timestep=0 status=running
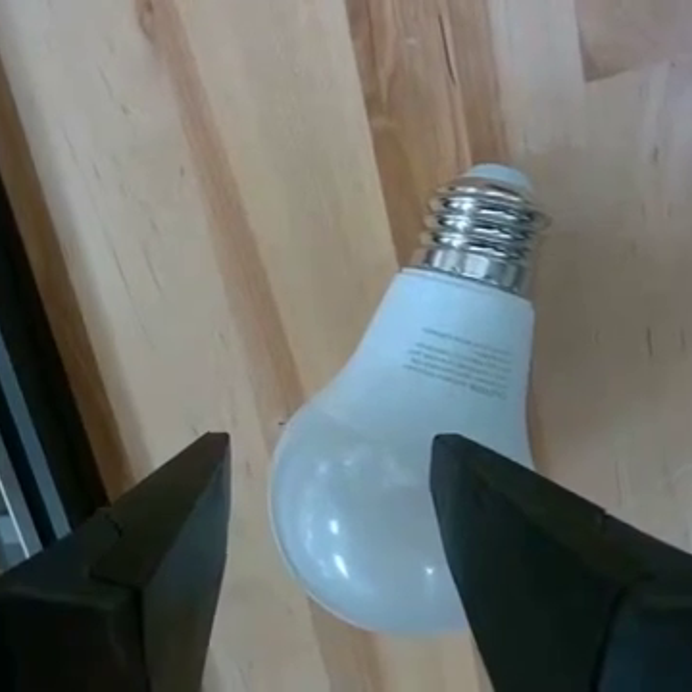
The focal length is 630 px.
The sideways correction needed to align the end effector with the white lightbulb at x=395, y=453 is 1.2 cm to the right.
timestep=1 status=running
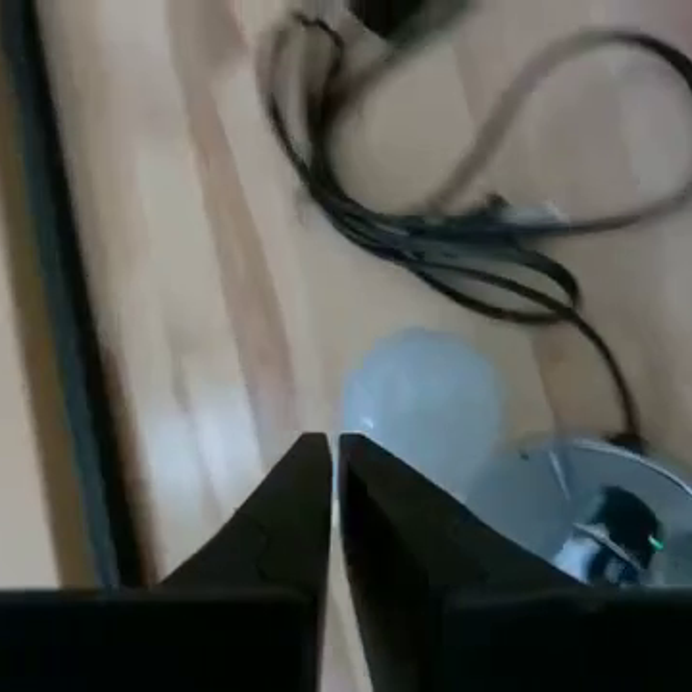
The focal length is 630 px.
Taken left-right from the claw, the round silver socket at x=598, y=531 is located 9.5 cm to the right.
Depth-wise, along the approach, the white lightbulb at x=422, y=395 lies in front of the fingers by 13.0 cm.
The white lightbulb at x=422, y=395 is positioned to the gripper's right.
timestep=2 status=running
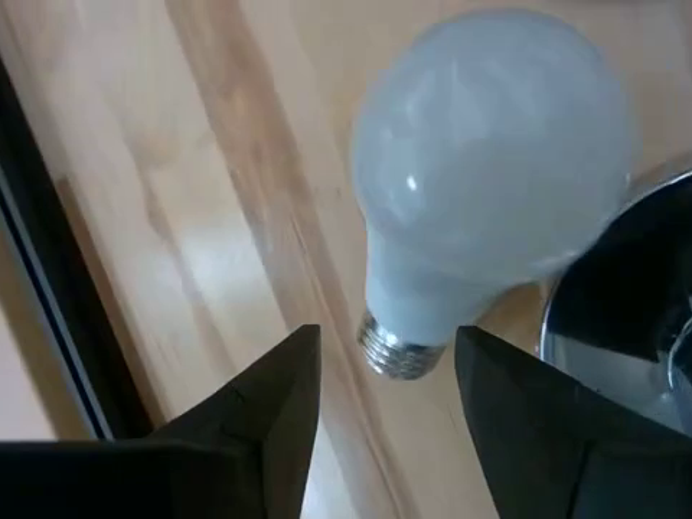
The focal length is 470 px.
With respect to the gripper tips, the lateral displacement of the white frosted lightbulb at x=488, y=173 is 1.7 cm to the right.
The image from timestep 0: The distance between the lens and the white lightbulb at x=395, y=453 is 11.7 cm.
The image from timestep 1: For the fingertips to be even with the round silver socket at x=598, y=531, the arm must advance 7.3 cm.
